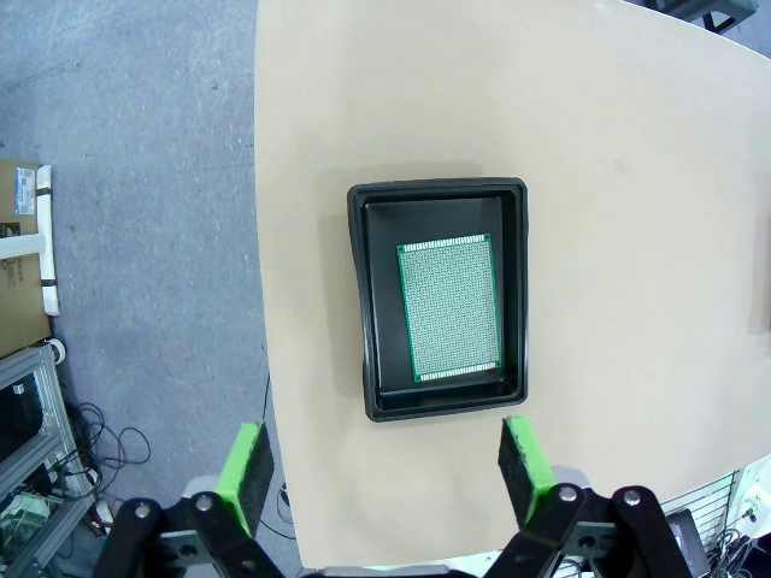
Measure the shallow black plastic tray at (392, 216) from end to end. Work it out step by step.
Actual size ≈ 18.9 cm
Edges: (435, 179), (450, 412)
Size in the image = √((450 - 435)² + (412 - 179)²) = 233 px
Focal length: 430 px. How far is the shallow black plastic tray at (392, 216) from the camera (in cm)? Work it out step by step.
Depth = focal length · actual size / size in the image = 430 · 18.9 / 233 = 34.9 cm
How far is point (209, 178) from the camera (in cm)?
113.5
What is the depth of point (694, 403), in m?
0.419
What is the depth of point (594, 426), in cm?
40.5
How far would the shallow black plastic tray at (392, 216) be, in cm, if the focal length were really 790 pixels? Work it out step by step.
Depth = focal length · actual size / size in the image = 790 · 18.9 / 233 = 64.1 cm
